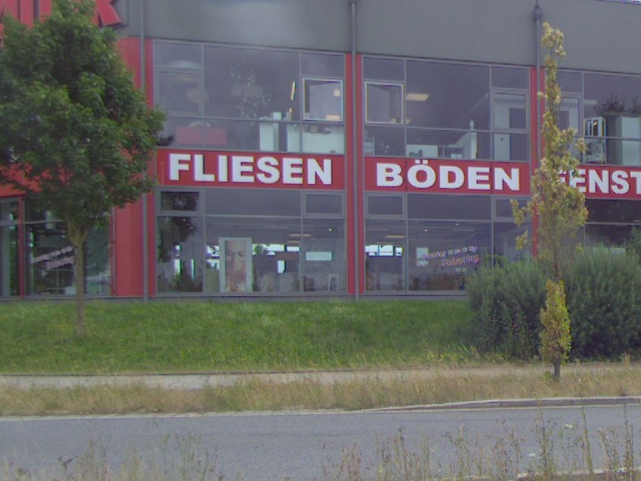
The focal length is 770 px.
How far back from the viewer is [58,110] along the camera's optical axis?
1847 cm

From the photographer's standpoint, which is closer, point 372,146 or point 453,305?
point 453,305

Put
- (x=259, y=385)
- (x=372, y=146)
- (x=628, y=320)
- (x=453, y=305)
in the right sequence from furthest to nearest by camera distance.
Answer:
(x=372, y=146) > (x=453, y=305) > (x=628, y=320) > (x=259, y=385)

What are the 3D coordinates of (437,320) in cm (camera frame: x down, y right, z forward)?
(205, 312, 2046)

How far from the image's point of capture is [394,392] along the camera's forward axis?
1143cm

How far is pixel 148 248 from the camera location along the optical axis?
26.3m

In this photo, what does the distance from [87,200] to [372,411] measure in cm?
1127

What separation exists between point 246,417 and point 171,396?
7.79 ft

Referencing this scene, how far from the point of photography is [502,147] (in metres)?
29.3

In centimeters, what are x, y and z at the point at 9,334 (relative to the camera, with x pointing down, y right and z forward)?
(221, -728, 2021)

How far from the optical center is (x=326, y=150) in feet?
88.3

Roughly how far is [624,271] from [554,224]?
7.23 m

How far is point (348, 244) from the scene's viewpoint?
26717mm

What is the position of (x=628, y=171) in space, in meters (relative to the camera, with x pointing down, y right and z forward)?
(-2.57, 11.55, 27.73)

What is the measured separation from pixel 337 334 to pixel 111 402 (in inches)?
316

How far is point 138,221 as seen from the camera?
26237 mm

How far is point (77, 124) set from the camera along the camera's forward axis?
1906cm

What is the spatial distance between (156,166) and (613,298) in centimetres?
1528

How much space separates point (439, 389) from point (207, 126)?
17.2 metres

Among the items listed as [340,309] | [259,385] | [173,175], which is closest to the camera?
[259,385]

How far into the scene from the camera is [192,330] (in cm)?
1960

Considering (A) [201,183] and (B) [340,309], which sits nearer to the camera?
(B) [340,309]

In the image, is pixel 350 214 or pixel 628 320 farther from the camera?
pixel 350 214
